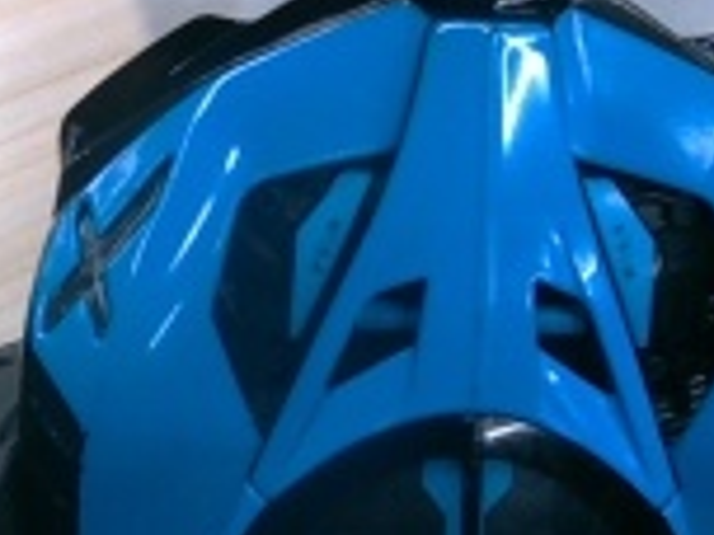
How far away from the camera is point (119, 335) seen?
68 mm

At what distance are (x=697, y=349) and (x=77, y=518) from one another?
4.4 centimetres

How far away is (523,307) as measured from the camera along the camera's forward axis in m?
0.066

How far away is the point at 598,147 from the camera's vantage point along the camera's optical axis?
68 millimetres

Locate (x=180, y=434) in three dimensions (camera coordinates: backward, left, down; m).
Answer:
(-0.068, 0.012, 0.011)

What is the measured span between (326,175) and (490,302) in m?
0.014

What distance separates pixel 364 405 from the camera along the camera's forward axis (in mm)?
67

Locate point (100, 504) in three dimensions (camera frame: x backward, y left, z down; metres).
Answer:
(-0.069, 0.018, 0.016)

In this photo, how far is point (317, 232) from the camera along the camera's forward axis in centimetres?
6.8

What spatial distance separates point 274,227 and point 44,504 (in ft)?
0.092

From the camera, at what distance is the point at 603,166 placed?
0.068 meters

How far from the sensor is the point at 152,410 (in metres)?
0.068

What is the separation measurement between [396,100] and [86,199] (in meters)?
0.023

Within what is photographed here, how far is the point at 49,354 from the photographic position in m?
0.071

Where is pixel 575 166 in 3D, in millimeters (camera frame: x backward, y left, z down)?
(-68, -14, -7)

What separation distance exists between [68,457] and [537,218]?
0.118 ft

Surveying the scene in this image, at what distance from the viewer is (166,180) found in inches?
2.69

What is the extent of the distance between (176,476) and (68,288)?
1.5cm
